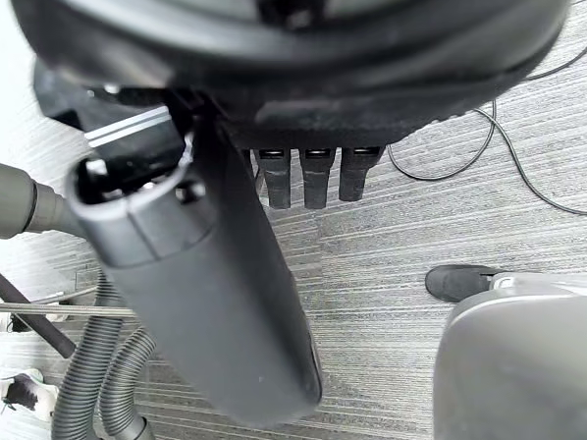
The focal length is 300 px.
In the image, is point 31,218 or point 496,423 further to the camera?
point 31,218

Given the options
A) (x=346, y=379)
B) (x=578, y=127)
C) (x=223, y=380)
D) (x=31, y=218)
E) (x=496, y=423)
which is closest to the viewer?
(x=223, y=380)

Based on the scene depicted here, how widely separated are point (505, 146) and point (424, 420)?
51.5 centimetres

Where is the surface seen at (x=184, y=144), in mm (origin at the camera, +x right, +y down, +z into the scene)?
(-20, -14, 55)

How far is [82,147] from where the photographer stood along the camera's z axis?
3.733 ft

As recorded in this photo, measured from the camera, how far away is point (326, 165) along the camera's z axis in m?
0.139

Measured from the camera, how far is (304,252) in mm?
682

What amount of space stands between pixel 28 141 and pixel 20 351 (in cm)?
88.7

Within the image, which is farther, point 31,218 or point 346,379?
point 346,379

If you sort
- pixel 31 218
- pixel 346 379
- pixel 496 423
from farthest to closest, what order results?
pixel 346 379 > pixel 31 218 > pixel 496 423

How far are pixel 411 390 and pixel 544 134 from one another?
511 millimetres

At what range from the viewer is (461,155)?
560mm

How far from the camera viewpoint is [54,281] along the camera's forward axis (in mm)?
1090

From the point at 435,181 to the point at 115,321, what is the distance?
0.580 metres

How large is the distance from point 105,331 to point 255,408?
0.403 meters

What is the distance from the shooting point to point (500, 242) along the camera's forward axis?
0.514 m

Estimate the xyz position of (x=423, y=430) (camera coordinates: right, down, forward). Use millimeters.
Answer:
(237, 385, 528)

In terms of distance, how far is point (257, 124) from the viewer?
0.229 feet

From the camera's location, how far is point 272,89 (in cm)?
5.0

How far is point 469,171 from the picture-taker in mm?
550

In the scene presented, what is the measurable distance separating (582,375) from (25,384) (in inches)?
55.67

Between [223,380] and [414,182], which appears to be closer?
[223,380]

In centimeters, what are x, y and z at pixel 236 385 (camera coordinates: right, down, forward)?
(-1.4, 3.9, 6.9)
